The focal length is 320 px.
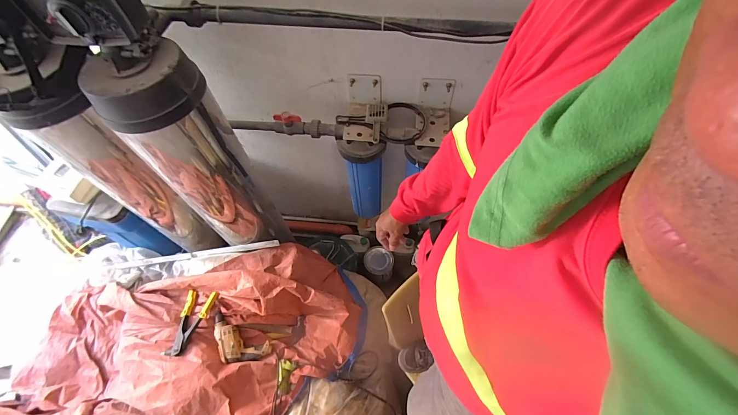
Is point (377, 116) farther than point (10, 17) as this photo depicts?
Yes

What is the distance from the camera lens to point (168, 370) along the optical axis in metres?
1.179

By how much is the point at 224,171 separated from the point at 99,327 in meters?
1.117

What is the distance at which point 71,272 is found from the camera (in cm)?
207.8

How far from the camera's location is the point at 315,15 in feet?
2.578

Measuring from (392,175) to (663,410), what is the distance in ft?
4.814

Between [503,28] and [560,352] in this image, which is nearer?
[560,352]

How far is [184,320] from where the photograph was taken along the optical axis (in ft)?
4.259

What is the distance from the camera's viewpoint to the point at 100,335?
149.3 centimetres

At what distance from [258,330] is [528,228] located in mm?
1351

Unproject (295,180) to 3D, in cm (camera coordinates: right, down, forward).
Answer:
(-39.2, -14.5, 171.0)

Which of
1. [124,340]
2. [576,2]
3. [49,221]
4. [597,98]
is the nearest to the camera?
[597,98]

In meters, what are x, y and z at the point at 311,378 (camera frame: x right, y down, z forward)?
(-0.221, 0.654, 1.219)

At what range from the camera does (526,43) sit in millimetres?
232

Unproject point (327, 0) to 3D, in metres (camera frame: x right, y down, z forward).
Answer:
(-0.108, -0.542, 0.836)

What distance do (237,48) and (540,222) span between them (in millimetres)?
1108

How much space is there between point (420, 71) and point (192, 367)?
4.300 feet

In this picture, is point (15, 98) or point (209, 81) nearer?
point (15, 98)

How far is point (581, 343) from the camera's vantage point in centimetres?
19.4

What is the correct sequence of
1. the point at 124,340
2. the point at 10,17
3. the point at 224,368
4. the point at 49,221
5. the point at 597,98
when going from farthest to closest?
the point at 49,221 > the point at 124,340 > the point at 224,368 > the point at 10,17 > the point at 597,98

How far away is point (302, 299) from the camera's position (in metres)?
1.230

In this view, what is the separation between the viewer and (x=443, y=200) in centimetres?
57.9

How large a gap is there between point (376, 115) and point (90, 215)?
47.49 inches
